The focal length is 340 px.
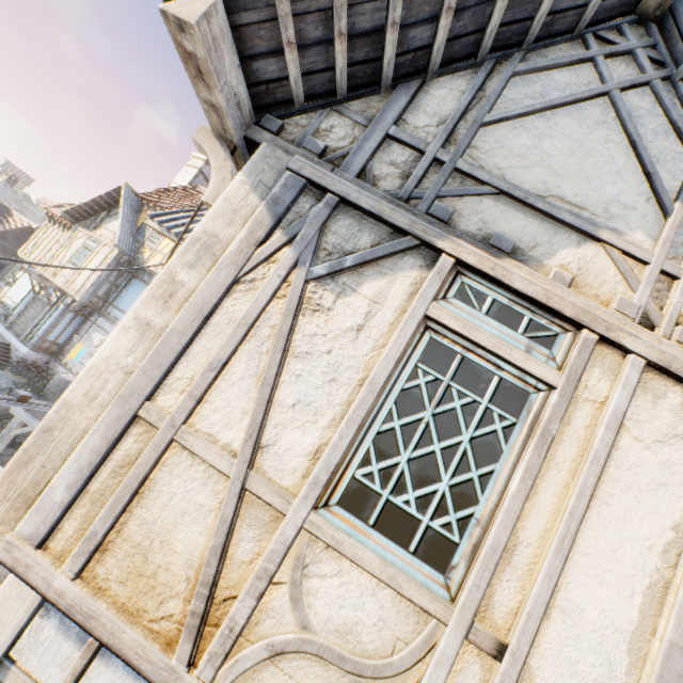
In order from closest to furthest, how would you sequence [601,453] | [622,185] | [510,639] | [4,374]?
[510,639] → [601,453] → [622,185] → [4,374]

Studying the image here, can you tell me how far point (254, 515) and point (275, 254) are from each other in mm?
1621

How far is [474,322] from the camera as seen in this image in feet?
7.21

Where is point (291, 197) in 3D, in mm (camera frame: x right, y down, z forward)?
(-344, -996, 2369)

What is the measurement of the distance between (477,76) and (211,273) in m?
2.64

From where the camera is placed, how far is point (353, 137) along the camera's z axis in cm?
267

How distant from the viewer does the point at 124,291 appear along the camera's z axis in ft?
55.9

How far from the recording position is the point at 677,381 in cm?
211

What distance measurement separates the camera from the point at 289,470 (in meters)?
1.99

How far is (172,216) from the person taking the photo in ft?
24.2

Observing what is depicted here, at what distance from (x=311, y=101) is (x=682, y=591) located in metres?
3.91

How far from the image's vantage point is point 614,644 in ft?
5.86

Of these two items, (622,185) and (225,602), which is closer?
(225,602)

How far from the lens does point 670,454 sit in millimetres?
2008

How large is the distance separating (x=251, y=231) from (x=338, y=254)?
0.61 m

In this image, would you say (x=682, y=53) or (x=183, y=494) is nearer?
(x=183, y=494)

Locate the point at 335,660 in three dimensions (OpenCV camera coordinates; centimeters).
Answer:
(-3, 165, 177)

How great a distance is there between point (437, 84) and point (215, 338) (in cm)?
269

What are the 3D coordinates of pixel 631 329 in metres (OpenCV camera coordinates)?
(1.91, -0.08, 2.25)

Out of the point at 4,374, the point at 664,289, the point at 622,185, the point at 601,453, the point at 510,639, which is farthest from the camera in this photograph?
the point at 4,374

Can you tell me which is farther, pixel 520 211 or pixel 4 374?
pixel 4 374

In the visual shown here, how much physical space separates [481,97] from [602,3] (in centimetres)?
117

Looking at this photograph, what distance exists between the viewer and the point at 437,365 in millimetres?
2131
